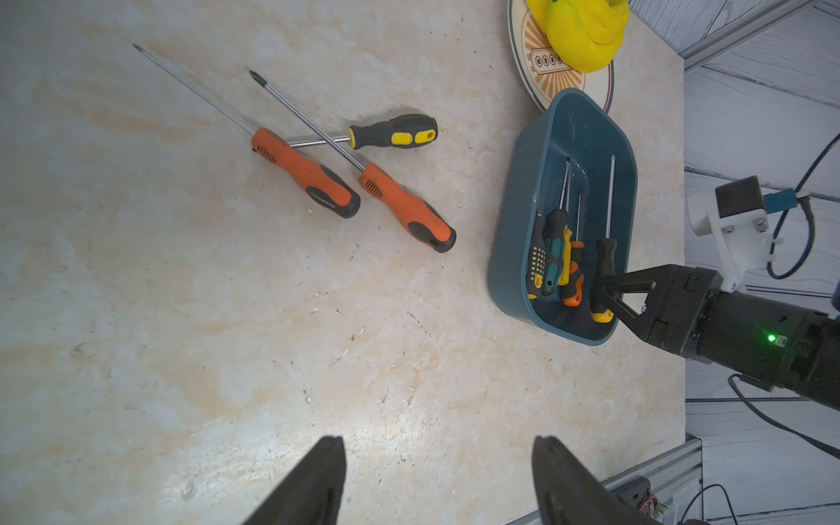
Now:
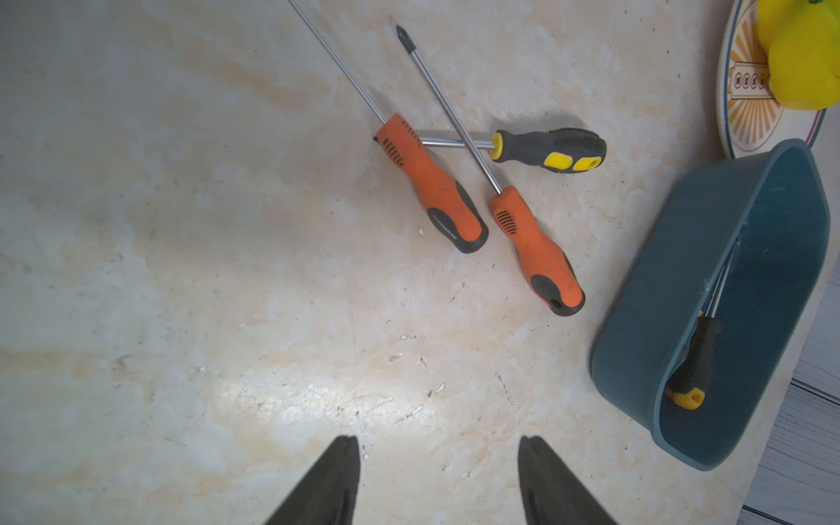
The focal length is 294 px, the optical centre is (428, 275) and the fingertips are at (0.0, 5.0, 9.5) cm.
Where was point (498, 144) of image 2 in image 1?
[351, 135]
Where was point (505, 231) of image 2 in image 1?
[376, 196]
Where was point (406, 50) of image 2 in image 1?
[261, 85]
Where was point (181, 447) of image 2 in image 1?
[141, 413]
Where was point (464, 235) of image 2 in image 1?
[338, 202]
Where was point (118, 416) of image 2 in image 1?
[82, 394]
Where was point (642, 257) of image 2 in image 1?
[505, 199]
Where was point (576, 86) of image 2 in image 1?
[408, 87]
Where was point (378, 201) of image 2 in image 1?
[268, 194]
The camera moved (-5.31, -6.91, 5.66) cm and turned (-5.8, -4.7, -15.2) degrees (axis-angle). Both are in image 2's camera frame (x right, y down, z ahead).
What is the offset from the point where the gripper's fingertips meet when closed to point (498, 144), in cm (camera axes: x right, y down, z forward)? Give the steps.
Match in image 1: (351, 135)
Lens distortion: small
Corrected for the turn = (351, 135) rotated by (5.8, 4.7, 15.2) degrees = (417, 86)
Disparity in x = 417 - 498 = -81 px
Pixels from centre = 417 - 428 = -11 px
Depth = (focal length × move right - pixels from centre × move ahead) / disparity = (294 × (-5.31) - (-11) × 5.66) / (-81) = (-1561.14 - (-62.26)) / (-81) = -1498.88 / (-81) = 18.5 cm
Right of the camera ≈ 4.4 cm
Down from the camera ≈ -7.7 cm
Offset = (right, down, depth) - fingertips = (4.4, -7.7, 18.5) - (0.0, 5.0, 9.5) = (4.4, -12.7, 9.0) cm
Between the fingers? no
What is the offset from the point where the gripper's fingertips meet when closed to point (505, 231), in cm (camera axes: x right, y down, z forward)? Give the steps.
Match in image 1: (376, 196)
Lens distortion: small
Corrected for the turn = (376, 196) rotated by (5.8, 4.7, 15.2) degrees = (426, 156)
Disparity in x = 426 - 505 = -79 px
Pixels from centre = 426 - 428 = -2 px
Depth = (focal length × move right - pixels from centre × move ahead) / disparity = (294 × (-5.31) - (-2) × 5.66) / (-79) = (-1561.14 - (-11.32)) / (-79) = -1549.82 / (-79) = 19.6 cm
Right of the camera ≈ 5.1 cm
Down from the camera ≈ -2.7 cm
Offset = (right, down, depth) - fingertips = (5.1, -2.7, 19.6) - (0.0, 5.0, 9.5) = (5.1, -7.7, 10.1) cm
Between the fingers? no
